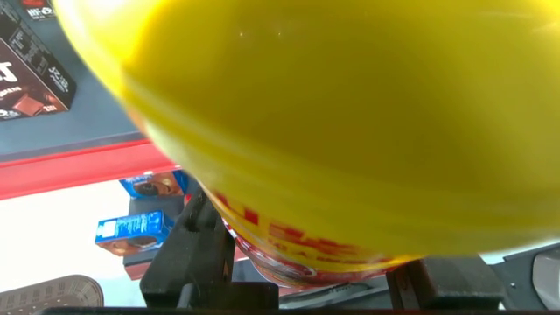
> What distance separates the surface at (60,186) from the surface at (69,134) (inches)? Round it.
2 in
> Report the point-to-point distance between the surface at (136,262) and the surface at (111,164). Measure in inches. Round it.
16 in
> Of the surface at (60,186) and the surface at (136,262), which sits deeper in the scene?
the surface at (136,262)
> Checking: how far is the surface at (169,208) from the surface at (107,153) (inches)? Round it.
16 in
